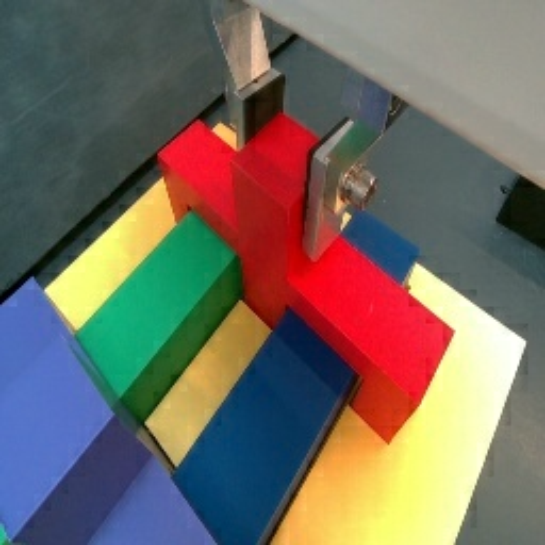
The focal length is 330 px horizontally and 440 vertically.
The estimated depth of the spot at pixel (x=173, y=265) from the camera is 0.171 metres.
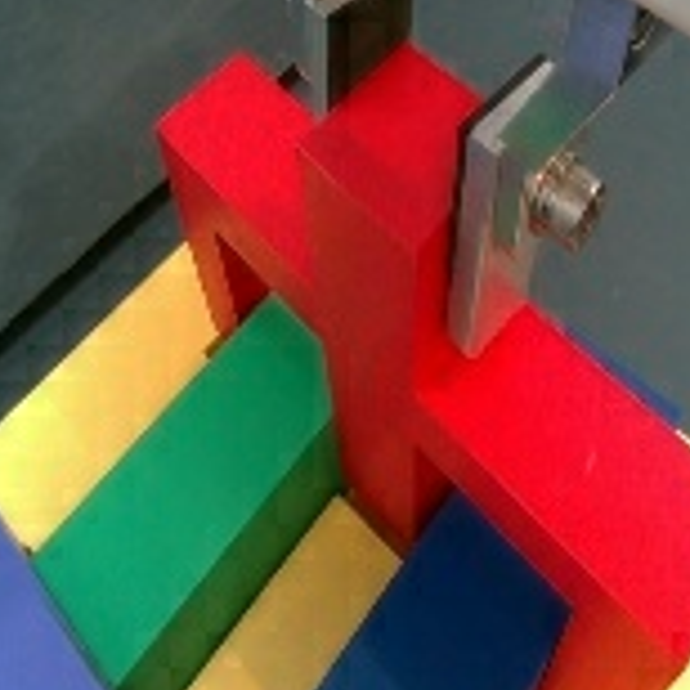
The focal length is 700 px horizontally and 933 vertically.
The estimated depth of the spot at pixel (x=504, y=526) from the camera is 0.142 metres.
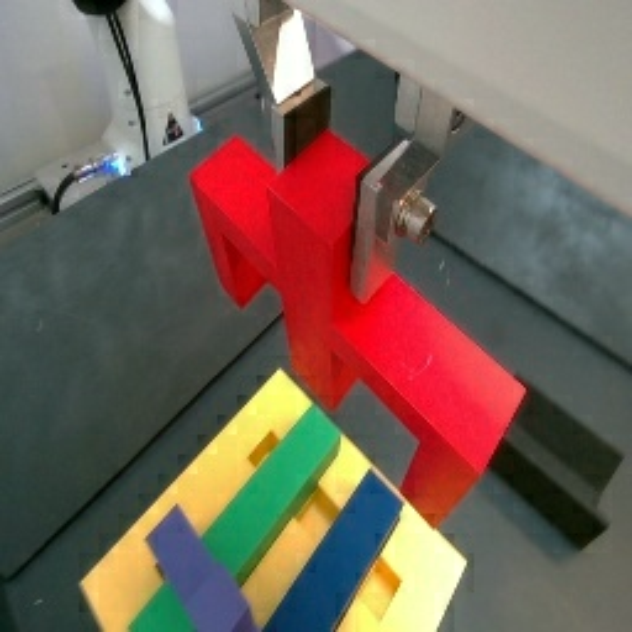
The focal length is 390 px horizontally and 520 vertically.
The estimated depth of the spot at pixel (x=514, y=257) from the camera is 0.582 metres.
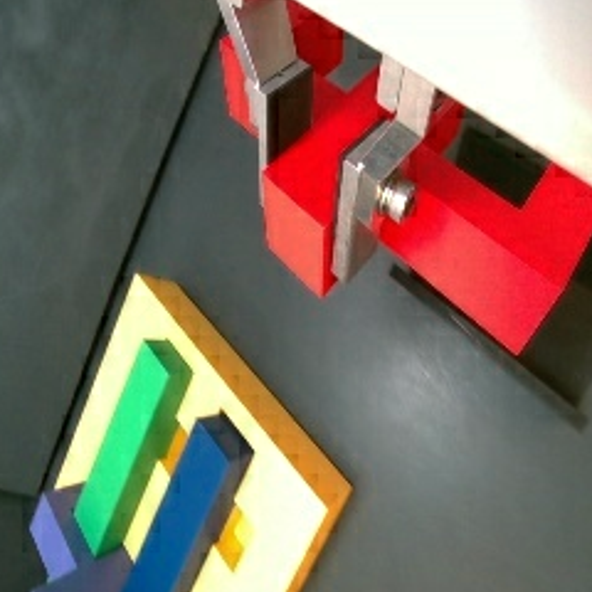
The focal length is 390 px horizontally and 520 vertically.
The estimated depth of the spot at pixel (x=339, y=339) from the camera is 0.313 metres.
